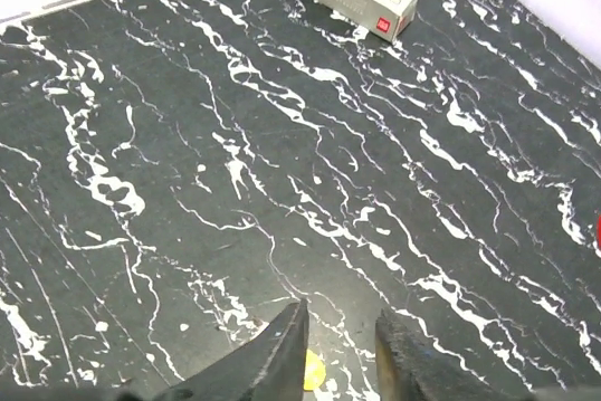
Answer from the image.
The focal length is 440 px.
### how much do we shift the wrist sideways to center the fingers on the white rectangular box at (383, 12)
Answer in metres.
From here, 0.037 m to the right.

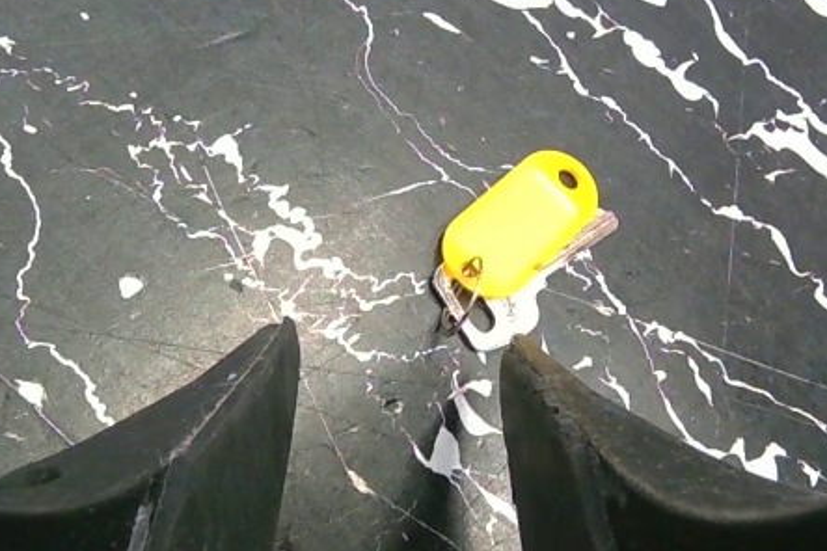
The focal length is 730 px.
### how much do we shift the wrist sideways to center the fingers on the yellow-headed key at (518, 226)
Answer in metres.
From here, 0.028 m to the right.

